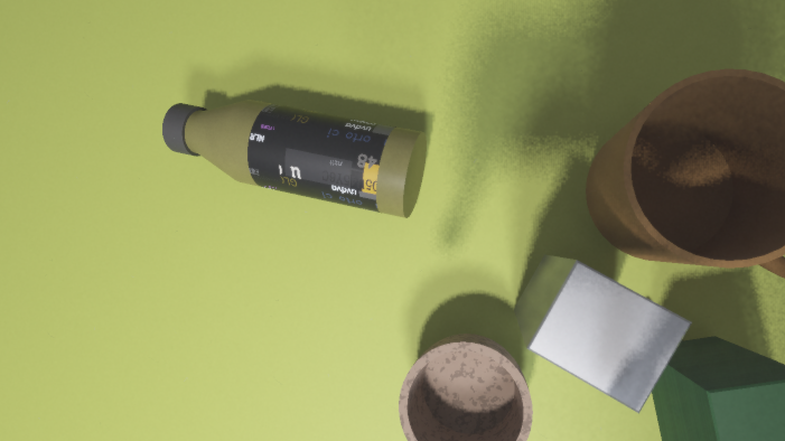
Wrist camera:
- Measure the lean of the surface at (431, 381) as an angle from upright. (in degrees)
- about 90°
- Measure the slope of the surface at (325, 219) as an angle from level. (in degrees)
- about 0°
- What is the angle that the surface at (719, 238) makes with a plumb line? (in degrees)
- about 1°
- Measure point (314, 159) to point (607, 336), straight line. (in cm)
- about 16.7 centimeters
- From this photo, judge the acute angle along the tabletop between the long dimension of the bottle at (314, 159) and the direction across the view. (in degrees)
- about 13°
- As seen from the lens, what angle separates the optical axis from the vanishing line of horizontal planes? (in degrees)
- about 77°
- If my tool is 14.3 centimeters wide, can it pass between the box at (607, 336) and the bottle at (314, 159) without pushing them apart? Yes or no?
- no
